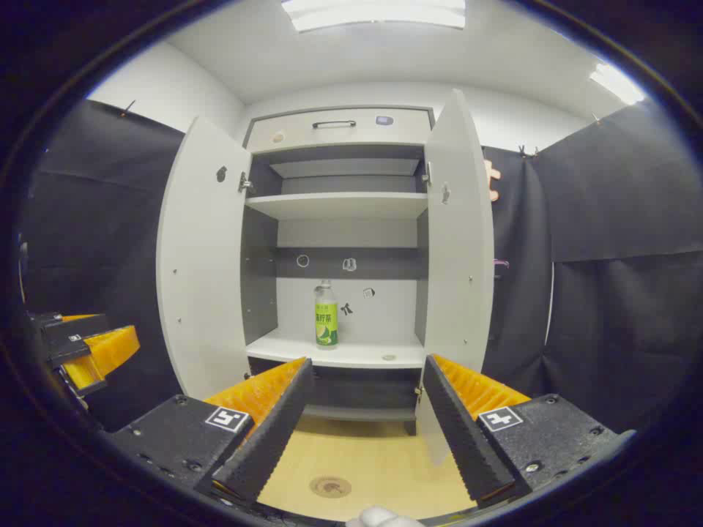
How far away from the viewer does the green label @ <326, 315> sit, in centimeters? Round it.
Close to 60 centimeters.
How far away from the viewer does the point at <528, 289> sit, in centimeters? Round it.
Close to 91 centimeters.
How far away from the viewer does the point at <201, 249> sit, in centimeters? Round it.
Close to 39 centimeters.
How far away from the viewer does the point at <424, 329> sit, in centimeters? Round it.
Close to 59 centimeters.
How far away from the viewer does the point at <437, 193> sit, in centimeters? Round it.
Close to 44 centimeters.
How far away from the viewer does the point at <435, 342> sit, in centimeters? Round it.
Close to 44 centimeters.
